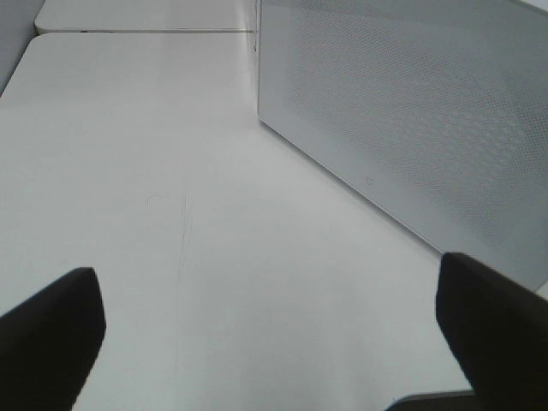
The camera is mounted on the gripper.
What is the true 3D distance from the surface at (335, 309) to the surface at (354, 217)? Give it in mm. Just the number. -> 106
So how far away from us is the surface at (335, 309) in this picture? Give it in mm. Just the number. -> 380
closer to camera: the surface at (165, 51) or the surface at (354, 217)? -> surface at (354, 217)
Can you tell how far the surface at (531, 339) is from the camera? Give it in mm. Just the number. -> 83
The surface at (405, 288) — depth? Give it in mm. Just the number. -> 395
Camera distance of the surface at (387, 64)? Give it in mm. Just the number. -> 346
